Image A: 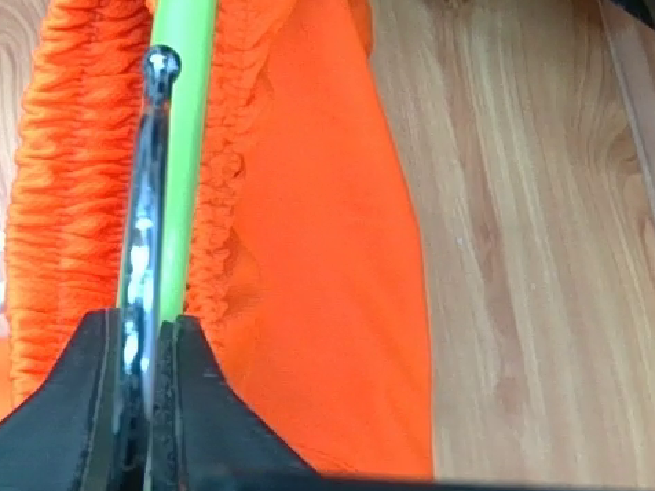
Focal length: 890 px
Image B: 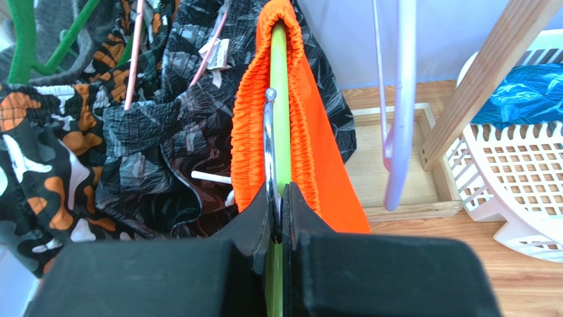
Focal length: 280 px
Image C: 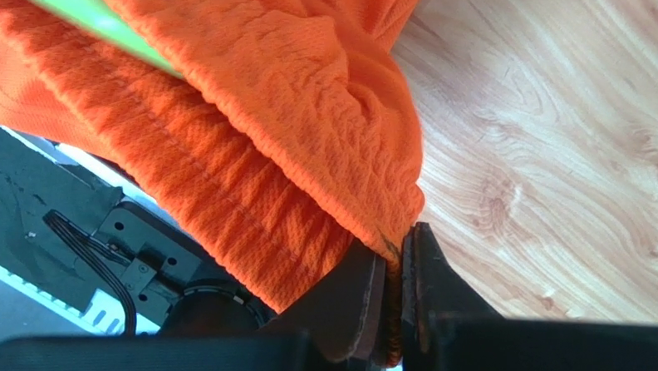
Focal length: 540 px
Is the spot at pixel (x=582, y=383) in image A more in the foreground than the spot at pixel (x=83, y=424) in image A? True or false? false
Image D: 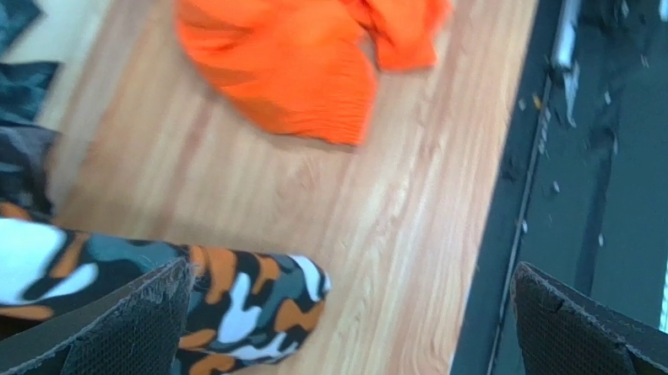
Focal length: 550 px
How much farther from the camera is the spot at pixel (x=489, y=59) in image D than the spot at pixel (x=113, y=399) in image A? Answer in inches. 15.8
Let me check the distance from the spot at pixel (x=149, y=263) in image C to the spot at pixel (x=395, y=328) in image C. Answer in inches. 12.0
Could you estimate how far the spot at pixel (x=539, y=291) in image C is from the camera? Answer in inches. 13.9
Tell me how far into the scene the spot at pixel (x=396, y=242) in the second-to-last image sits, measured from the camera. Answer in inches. 4.7
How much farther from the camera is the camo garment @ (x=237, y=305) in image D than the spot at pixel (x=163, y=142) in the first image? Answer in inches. 6.5
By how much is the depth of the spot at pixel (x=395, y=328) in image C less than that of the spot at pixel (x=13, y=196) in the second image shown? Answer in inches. 3.4
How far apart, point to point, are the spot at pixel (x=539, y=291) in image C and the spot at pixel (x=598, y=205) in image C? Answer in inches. 2.9
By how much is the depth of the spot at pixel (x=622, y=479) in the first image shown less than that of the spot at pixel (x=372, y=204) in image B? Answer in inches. 3.4
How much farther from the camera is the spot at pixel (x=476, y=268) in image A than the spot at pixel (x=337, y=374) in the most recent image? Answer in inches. 2.9
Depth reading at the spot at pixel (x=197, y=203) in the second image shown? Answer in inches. 13.4
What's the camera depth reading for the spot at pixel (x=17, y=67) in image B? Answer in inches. 8.5
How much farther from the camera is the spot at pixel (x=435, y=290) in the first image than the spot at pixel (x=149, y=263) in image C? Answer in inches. 4.2
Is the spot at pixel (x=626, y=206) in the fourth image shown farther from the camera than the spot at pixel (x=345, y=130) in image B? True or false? false
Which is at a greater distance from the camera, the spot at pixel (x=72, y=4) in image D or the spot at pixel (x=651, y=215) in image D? spot at pixel (x=72, y=4) in image D
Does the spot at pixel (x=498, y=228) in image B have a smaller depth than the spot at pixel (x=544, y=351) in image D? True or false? false
